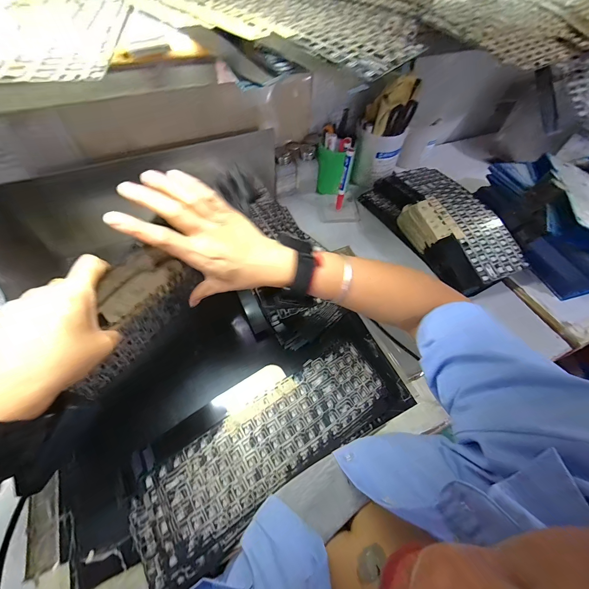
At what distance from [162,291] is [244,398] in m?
0.19

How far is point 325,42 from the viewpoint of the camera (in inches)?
9.87

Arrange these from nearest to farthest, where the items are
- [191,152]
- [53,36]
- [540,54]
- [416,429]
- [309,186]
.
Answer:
[53,36]
[540,54]
[416,429]
[191,152]
[309,186]

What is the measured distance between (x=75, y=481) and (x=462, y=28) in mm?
709

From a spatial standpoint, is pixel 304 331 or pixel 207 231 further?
pixel 304 331

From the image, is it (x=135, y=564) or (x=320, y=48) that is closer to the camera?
(x=320, y=48)

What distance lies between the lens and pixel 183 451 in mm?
362

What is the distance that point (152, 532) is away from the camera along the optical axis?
32.4cm

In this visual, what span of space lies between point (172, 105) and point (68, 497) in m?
0.62

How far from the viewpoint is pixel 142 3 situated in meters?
0.27

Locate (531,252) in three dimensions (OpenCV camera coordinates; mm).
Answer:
(506, -89, 587)

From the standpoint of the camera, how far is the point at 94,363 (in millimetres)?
233

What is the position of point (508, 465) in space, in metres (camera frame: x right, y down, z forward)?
(0.145, 0.116, 0.186)

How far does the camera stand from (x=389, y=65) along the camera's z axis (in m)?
0.24

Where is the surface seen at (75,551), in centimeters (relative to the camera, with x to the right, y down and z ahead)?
(-25.6, 30.1, 32.2)

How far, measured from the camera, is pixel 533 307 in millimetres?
539

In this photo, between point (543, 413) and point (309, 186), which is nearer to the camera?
point (543, 413)

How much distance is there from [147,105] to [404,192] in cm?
53.7

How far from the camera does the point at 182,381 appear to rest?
0.43m

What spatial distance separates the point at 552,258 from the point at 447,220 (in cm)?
23.3

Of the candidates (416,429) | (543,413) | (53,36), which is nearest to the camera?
(543,413)

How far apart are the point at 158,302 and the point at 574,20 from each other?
24.91 inches

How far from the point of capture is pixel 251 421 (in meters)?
0.38
